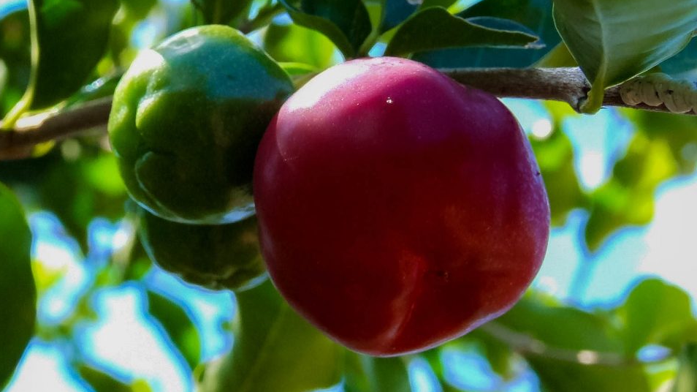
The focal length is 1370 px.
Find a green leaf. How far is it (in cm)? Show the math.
Position in the image: (1, 287)
Endpoints: (1, 184), (1, 390)
Span in the image = 390 - 184 = 206 px
Real span ≈ 2.1 cm
Distance = focal length · real span / span in the image = 1370 · 2.1 / 206 = 14.0 cm
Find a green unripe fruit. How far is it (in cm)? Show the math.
Position in the image: (195, 123)
Endpoints: (166, 217), (225, 28)
Span in the image = √((225 - 166)² + (217 - 28)²) = 198 px
Real span ≈ 1.6 cm
Distance = focal length · real span / span in the image = 1370 · 1.6 / 198 = 11.1 cm
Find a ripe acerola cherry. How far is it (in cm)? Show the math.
Position in the image: (397, 207)
Endpoints: (282, 108), (512, 302)
Span in the image = √((512 - 282)² + (302 - 108)²) = 301 px
Real span ≈ 2.1 cm
Distance = focal length · real span / span in the image = 1370 · 2.1 / 301 = 9.6 cm
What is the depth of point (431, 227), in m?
0.095
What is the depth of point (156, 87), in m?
0.112
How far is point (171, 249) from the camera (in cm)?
12.6
